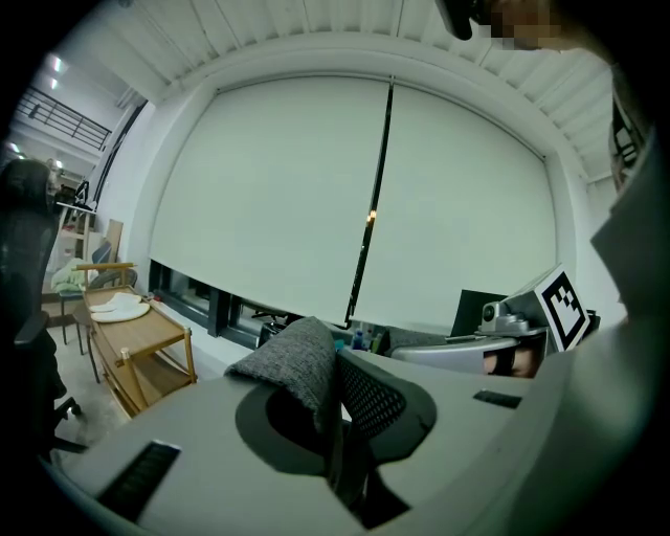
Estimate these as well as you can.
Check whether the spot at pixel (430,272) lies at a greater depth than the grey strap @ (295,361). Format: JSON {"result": true}
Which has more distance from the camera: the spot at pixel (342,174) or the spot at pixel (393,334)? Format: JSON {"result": "spot at pixel (342,174)"}
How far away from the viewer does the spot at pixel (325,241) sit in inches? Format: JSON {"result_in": 29.9}
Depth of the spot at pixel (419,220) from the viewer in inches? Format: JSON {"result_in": 29.1}
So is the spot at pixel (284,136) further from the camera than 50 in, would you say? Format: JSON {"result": false}
